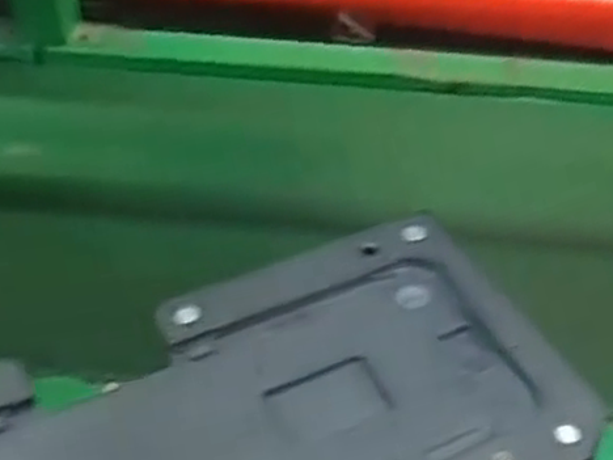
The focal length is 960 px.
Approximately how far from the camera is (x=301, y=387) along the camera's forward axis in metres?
0.292

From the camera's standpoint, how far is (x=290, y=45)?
0.871m

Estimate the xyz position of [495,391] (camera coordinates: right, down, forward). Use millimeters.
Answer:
(57, 49, 282)

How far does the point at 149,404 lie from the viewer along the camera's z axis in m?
0.284

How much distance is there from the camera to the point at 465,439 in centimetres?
27.1

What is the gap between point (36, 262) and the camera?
0.692m

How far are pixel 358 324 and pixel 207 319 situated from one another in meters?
0.048

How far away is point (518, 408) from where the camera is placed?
0.902ft

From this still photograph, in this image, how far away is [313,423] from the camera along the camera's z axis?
0.282 meters

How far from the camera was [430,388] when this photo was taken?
288 mm

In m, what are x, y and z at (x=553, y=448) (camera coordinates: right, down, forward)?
(0.070, 0.062, 0.265)

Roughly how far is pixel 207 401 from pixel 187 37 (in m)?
0.636

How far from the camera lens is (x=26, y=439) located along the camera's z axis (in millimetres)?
276

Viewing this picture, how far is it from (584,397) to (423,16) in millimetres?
644

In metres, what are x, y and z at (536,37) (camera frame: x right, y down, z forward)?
(0.210, -0.172, 0.870)
